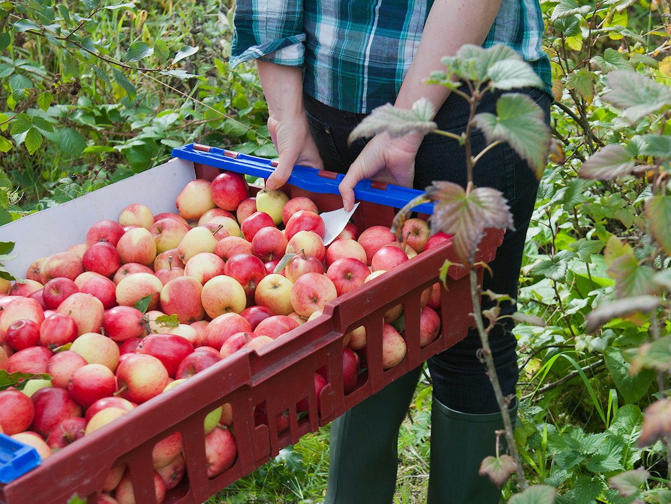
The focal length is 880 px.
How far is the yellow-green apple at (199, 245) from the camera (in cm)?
187.7
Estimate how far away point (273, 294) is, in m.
1.727
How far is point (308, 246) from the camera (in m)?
1.781
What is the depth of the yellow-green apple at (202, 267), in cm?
177.2
